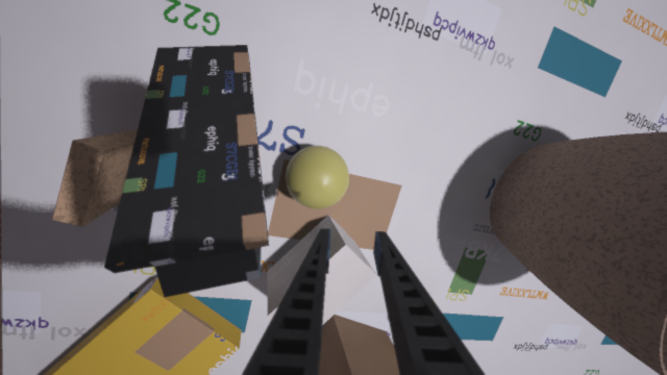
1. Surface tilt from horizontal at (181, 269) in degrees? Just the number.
0
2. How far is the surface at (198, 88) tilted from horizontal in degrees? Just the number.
51
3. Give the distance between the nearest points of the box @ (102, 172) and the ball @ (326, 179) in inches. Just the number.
4.3
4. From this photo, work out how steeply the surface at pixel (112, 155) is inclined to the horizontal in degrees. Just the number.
90
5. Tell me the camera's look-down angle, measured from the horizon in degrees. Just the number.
69
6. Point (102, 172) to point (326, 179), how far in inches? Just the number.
5.7
